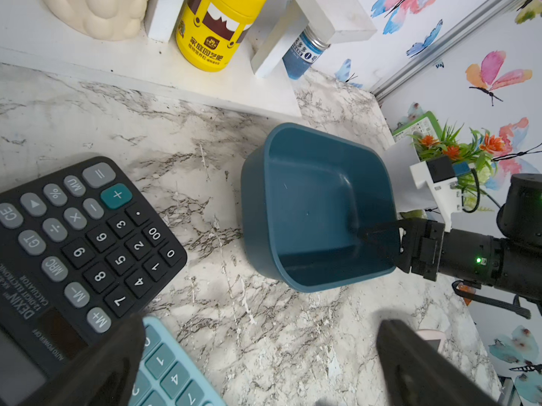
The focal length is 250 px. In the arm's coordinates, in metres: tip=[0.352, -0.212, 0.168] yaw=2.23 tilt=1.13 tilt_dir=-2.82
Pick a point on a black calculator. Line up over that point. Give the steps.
Black calculator: at (63, 252)
Going straight down, the gripper lands at: (151, 343)
Offset right in the picture ≈ -0.073 m
Offset up in the picture ≈ 0.051 m
Picture right, in the arm's axes = (cos(yaw), sin(yaw)) = (cos(2.23), sin(2.23)) = (-0.612, 0.790)
Picture up, in the arm's axes = (-sin(yaw), cos(yaw)) = (-0.790, -0.612)
Move = offset right * picture right + offset up * picture up = -0.073 * (-0.612, 0.790) + 0.051 * (-0.790, -0.612) = (0.004, -0.089) m
Goal = tip + move = (0.352, -0.212) + (0.004, -0.089) = (0.356, -0.301) m
Length of the move = sqrt(0.004^2 + (-0.089)^2) = 0.089 m
Lined up already (within 0.02 m)? 0.089 >= 0.02, so no
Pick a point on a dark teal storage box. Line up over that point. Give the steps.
Dark teal storage box: at (315, 180)
Going straight down, the gripper lands at: (151, 343)
Offset right in the picture ≈ 0.187 m
Offset up in the picture ≈ 0.197 m
Picture right, in the arm's axes = (cos(yaw), sin(yaw)) = (cos(2.23), sin(2.23)) = (-0.612, 0.790)
Picture up, in the arm's axes = (-sin(yaw), cos(yaw)) = (-0.790, -0.612)
Move = offset right * picture right + offset up * picture up = 0.187 * (-0.612, 0.790) + 0.197 * (-0.790, -0.612) = (-0.270, 0.027) m
Goal = tip + move = (0.352, -0.212) + (-0.270, 0.027) = (0.082, -0.185) m
Length of the move = sqrt((-0.270)^2 + 0.027^2) = 0.271 m
Lined up already (within 0.02 m)? 0.271 >= 0.02, so no
